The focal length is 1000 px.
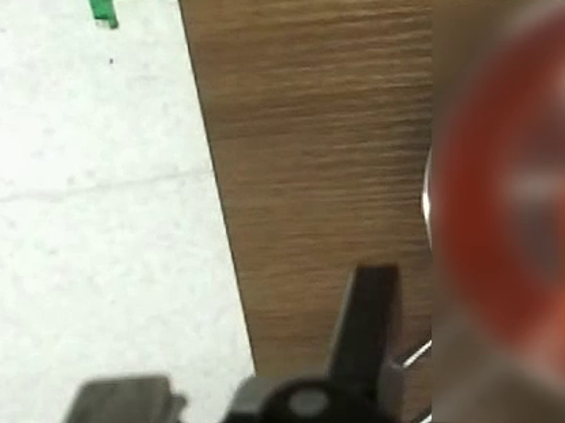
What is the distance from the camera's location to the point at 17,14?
109.9cm

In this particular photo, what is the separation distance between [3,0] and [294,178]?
32.66 inches

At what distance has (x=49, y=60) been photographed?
1108mm

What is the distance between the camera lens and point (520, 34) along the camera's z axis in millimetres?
296

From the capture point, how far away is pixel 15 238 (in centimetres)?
119.3

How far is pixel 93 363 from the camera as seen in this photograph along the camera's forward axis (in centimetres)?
122.8

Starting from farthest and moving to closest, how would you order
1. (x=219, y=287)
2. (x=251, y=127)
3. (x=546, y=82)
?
1. (x=219, y=287)
2. (x=251, y=127)
3. (x=546, y=82)

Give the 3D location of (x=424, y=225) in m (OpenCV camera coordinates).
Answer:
(0.048, 0.005, 0.338)

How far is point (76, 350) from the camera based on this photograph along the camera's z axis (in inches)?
48.30

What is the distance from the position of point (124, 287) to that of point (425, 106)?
35.17 inches

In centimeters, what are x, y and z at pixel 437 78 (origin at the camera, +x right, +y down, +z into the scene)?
(5.0, -4.3, 32.2)

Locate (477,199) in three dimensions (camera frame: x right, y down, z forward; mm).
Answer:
(61, -4, 311)

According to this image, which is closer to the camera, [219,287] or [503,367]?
[503,367]

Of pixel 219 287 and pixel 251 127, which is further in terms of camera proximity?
pixel 219 287

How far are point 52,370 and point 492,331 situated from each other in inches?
38.98

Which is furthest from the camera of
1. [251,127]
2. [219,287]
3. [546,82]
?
[219,287]

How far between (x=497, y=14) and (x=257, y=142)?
9.0cm

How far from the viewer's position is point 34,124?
1.137m

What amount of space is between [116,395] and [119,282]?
3.526 feet

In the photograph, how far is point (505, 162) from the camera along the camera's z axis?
12.09 inches

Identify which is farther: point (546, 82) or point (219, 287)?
point (219, 287)

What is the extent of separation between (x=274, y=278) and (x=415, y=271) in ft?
0.162

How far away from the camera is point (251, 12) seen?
1.080ft
